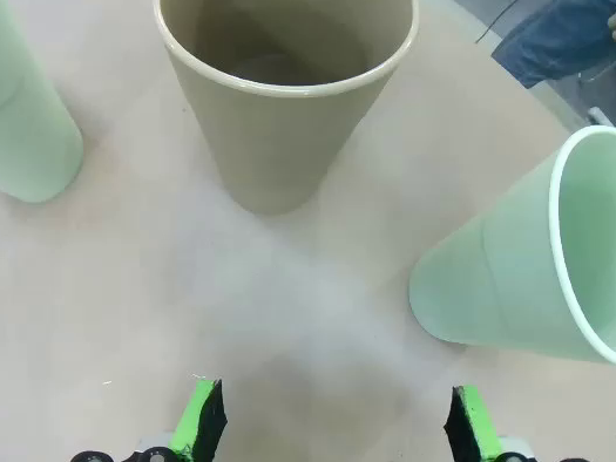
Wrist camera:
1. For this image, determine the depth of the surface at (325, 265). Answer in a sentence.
Measured from the camera, the surface at (325, 265) is 0.259 meters away.
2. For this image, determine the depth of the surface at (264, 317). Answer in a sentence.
Measured from the camera, the surface at (264, 317) is 0.248 meters away.
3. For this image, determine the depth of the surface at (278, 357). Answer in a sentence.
Measured from the camera, the surface at (278, 357) is 0.243 meters away.
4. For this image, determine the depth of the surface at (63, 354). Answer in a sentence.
Measured from the camera, the surface at (63, 354) is 0.227 meters away.
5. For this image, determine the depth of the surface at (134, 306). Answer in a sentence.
Measured from the camera, the surface at (134, 306) is 0.240 meters away.
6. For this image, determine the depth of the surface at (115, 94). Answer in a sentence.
Measured from the camera, the surface at (115, 94) is 0.271 meters away.
